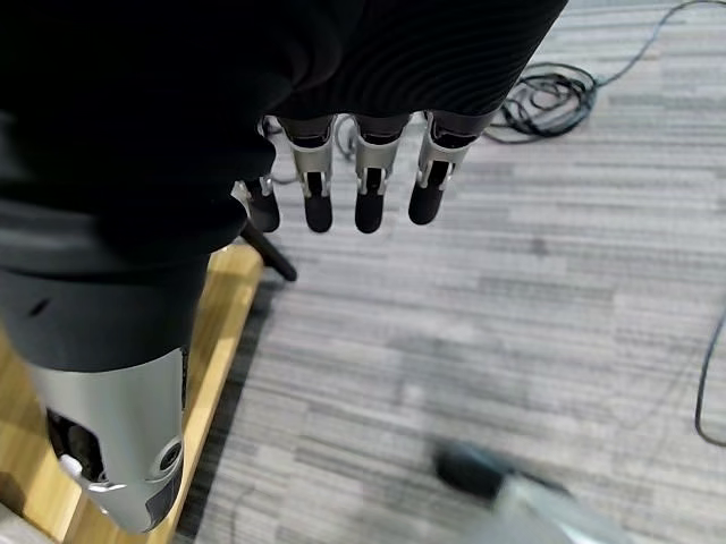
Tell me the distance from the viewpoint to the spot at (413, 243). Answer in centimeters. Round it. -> About 77 centimeters
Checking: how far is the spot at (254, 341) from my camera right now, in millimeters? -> About 793 millimeters
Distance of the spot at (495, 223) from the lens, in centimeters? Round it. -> About 73 centimeters
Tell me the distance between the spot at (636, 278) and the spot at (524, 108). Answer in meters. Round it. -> About 0.45 meters
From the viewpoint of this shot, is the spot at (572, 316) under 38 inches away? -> Yes
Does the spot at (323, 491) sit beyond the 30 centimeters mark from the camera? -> Yes
